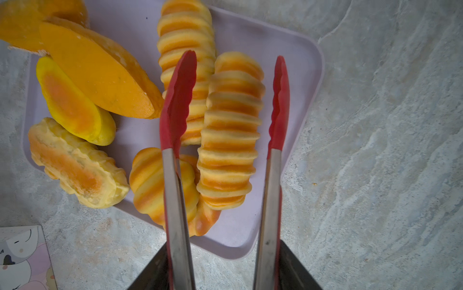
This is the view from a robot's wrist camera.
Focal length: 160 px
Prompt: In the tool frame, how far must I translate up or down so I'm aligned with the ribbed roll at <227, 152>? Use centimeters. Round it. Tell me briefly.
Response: Move the gripper 2 centimeters up.

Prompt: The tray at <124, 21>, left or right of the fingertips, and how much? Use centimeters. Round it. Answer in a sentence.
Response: The sideways correction needed to align the end effector with the tray at <124, 21> is 12 centimeters left.

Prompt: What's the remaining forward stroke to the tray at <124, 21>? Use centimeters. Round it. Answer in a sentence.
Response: Depth-wise, along the approach, the tray at <124, 21> lies in front of the fingers by 20 centimeters.

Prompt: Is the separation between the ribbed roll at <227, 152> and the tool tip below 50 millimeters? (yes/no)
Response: no

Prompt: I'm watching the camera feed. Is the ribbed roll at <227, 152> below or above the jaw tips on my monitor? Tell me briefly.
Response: In the photo, the ribbed roll at <227, 152> is above the jaw tips.

